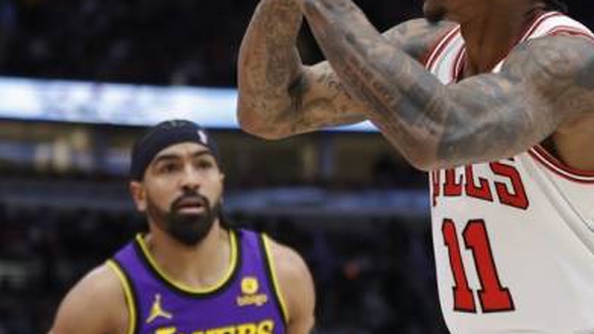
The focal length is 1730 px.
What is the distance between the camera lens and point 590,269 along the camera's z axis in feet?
13.7

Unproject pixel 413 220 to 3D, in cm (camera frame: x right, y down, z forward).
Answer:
(188, 86, 2775)

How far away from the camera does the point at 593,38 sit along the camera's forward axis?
165 inches

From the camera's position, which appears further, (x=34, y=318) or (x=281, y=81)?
(x=34, y=318)

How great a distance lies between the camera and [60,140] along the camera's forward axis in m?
29.4

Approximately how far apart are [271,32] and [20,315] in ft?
66.4

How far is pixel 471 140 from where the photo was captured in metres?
3.83

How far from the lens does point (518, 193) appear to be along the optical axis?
4.16 m

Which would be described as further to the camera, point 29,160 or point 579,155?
point 29,160

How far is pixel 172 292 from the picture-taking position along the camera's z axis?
20.4 ft

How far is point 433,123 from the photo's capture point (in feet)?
12.6

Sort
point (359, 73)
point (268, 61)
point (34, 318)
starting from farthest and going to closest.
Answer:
point (34, 318), point (268, 61), point (359, 73)

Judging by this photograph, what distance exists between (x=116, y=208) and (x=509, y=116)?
2329cm

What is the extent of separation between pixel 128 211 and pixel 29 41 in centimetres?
334

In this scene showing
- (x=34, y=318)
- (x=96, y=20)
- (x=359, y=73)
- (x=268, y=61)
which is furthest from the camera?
(x=96, y=20)

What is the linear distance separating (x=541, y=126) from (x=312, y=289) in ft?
8.92

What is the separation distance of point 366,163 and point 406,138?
2696 cm

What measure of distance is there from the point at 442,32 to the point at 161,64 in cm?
2305

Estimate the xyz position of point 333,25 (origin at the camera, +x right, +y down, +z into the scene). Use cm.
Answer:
(8, -32, 391)

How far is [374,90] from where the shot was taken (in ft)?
12.7

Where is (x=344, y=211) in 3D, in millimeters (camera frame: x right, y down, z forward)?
(739, 703, 27190)

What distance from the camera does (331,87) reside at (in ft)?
15.7

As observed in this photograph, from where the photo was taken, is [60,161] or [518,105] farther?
[60,161]
